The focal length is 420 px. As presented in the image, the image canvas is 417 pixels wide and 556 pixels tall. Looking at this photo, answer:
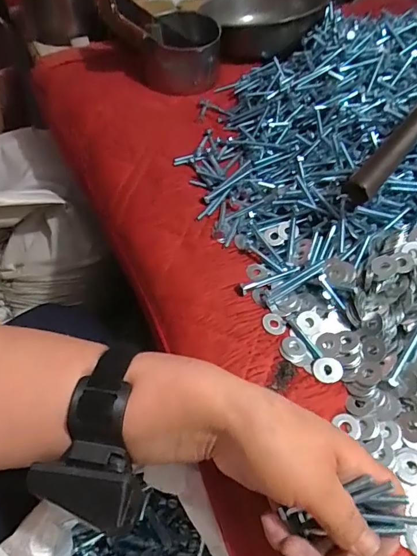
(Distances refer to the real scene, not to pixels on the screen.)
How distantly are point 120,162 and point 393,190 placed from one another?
32.4cm

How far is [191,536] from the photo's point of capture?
465mm

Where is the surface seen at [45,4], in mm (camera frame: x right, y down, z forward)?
(-295, -493, 753)

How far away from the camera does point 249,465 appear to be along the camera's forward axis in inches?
9.68

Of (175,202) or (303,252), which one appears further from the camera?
(175,202)

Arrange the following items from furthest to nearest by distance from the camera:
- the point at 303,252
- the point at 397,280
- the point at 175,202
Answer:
the point at 175,202 → the point at 303,252 → the point at 397,280

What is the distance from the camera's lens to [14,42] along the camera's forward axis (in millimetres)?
865

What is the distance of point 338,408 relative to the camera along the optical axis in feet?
1.090

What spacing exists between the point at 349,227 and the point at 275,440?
244 millimetres

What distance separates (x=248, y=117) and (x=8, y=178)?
19.43 inches

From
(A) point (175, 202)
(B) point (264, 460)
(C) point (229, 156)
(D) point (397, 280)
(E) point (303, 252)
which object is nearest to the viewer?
(B) point (264, 460)

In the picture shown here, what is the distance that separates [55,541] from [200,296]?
0.736 feet

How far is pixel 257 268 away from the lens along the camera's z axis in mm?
419

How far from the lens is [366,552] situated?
0.780ft

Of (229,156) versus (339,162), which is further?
(229,156)

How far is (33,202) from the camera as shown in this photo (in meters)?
0.605

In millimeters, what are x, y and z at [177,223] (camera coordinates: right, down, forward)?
(-33, -58, 447)

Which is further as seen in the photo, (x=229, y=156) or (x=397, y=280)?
(x=229, y=156)

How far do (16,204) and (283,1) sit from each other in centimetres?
59.2

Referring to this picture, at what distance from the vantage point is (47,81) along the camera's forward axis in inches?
30.06

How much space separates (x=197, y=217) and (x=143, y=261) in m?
0.076

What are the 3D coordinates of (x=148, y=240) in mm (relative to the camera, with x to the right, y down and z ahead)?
(-64, -40, 452)

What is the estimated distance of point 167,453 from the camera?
0.272 meters
